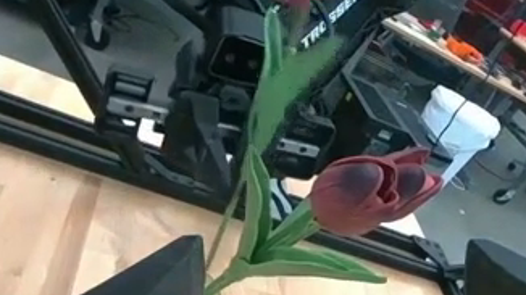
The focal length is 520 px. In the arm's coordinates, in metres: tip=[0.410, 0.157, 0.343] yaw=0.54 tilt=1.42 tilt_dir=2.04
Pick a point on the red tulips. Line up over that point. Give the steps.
Red tulips: pixel (373, 191)
Where the gripper would land: below the image
Offset right in the image ≈ 0.044 m
Offset up in the image ≈ 0.101 m
Image right, in the arm's axes = (cos(yaw), sin(yaw)) = (cos(0.54), sin(0.54)) = (0.858, 0.514)
Image up, in the arm's axes = (-sin(yaw), cos(yaw)) = (-0.514, 0.858)
Move = offset right × image right + offset up × image up = 0.044 × (0.858, 0.514) + 0.101 × (-0.514, 0.858) = (-0.014, 0.109) m
Target = tip + move = (0.410, 0.157) + (-0.014, 0.109) = (0.396, 0.266) m
Distance to move = √((-0.014)² + 0.109²) = 0.110 m
Lined up before moving (within 0.02 m)? 0.110 ≥ 0.02, so no
